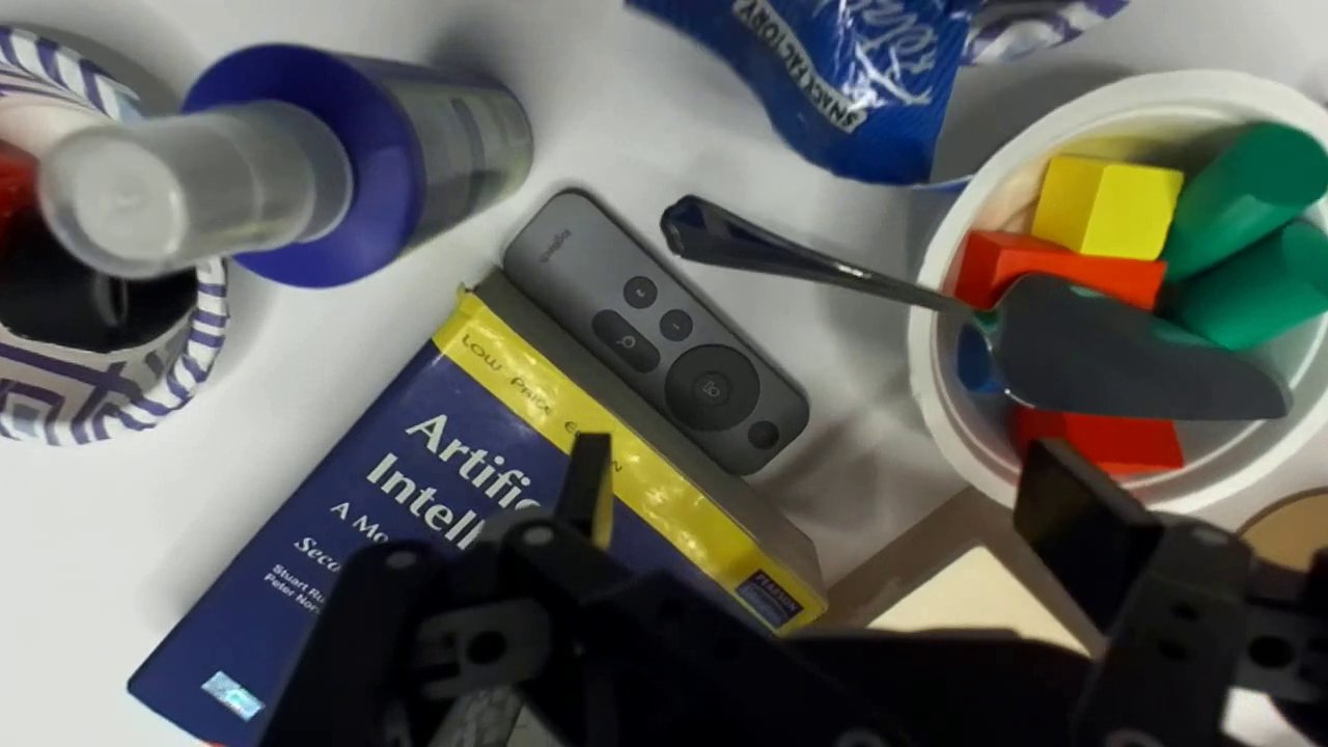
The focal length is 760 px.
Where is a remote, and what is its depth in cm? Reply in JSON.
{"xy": [664, 342], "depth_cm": 30.6}
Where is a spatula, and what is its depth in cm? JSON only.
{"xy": [1131, 354], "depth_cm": 25.9}
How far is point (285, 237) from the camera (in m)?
0.139
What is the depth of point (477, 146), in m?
0.212
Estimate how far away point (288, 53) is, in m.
0.152
